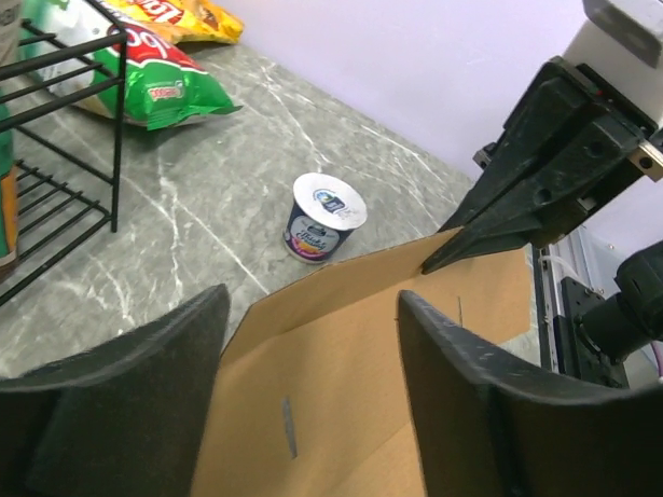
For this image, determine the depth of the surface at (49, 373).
7.4 centimeters.
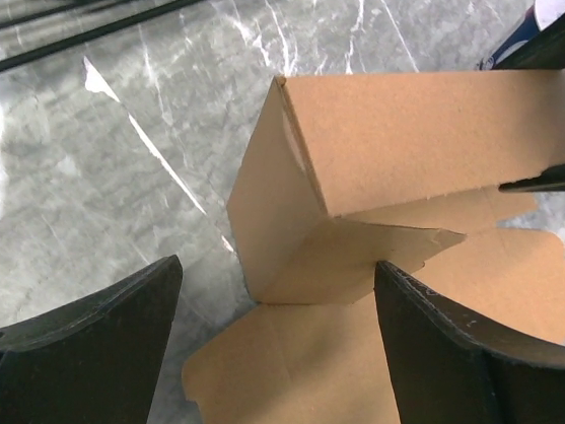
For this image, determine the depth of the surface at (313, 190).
11.9 centimeters.
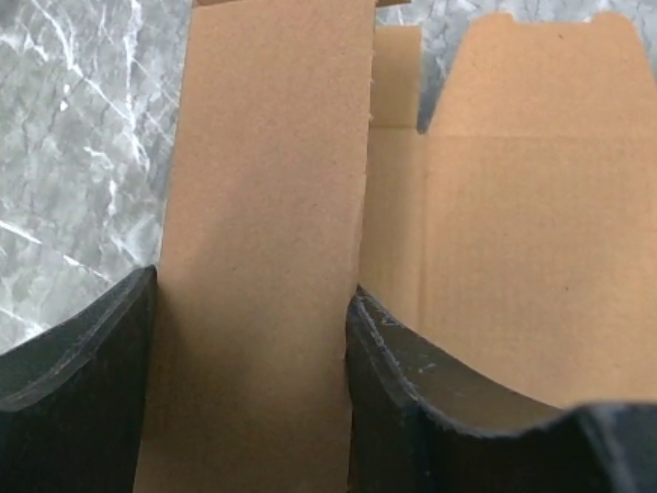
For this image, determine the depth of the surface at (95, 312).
11.0 centimeters.
